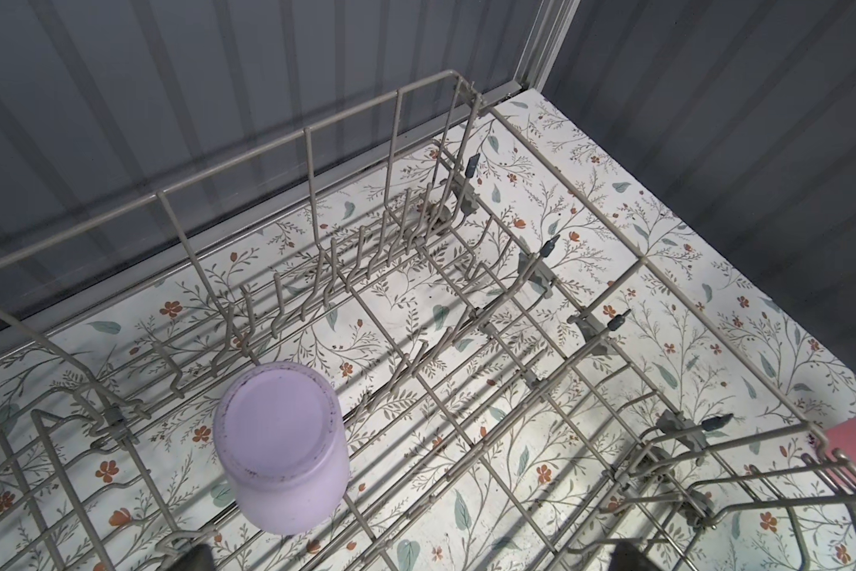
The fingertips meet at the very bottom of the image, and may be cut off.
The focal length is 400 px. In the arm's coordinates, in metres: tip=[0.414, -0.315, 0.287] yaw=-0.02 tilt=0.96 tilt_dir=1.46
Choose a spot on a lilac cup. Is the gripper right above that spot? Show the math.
Lilac cup: at (279, 423)
Where the gripper would land: (368, 567)
Error right in the picture ≈ -0.052 m
Error up in the picture ≈ 0.058 m
Picture right, in the arm's axes = (cos(yaw), sin(yaw)) = (cos(-0.02), sin(-0.02)) = (1.000, -0.020)
Picture up, in the arm's axes = (-sin(yaw), cos(yaw)) = (0.020, 1.000)
Move = error right × picture right + error up × picture up = -0.052 × (1.000, -0.020) + 0.058 × (0.020, 1.000) = (-0.051, 0.059) m
New position = tip + move = (0.414, -0.315) + (-0.051, 0.059) = (0.363, -0.256) m
Length of the move = √((-0.051)² + 0.059²) = 0.078 m
Lined up (within 0.02 m)? 0.078 ≥ 0.02, so no
